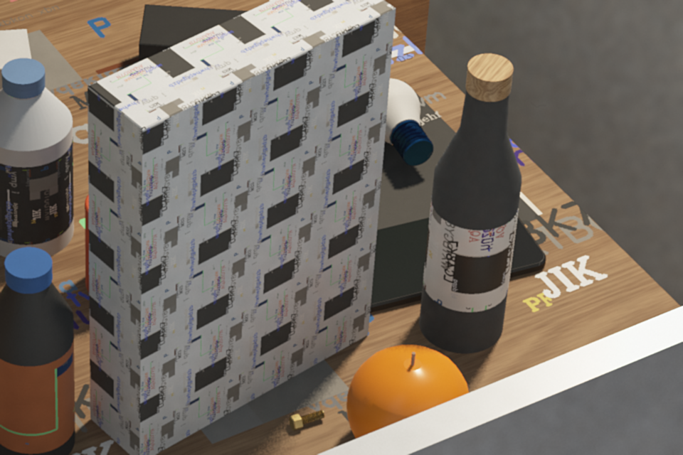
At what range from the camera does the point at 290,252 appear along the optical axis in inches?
70.24

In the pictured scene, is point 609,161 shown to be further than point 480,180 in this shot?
Yes

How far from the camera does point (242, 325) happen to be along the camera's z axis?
5.879 feet

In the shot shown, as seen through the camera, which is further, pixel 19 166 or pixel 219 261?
pixel 19 166

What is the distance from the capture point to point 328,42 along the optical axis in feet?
5.541

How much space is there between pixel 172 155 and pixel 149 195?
0.095ft

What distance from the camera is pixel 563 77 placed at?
2389 mm

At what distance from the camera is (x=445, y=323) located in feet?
6.173

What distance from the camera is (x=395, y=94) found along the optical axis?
2042 millimetres

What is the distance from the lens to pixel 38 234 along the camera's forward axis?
193.1 centimetres

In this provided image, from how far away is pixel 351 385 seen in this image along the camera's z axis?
1789mm

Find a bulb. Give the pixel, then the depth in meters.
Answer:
(406,124), 2.031 meters

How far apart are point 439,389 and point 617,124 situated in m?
0.628

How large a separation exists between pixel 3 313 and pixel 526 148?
870 millimetres

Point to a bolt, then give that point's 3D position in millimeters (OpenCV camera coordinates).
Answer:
(304, 419), at (-25, 131, 1828)

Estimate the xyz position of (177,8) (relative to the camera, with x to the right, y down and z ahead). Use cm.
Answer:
(-12.8, -17.2, 210.7)

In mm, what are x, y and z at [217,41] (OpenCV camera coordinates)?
(-78, -116, 1680)

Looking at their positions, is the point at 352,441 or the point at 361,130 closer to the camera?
the point at 352,441

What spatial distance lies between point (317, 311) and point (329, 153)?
0.139 metres
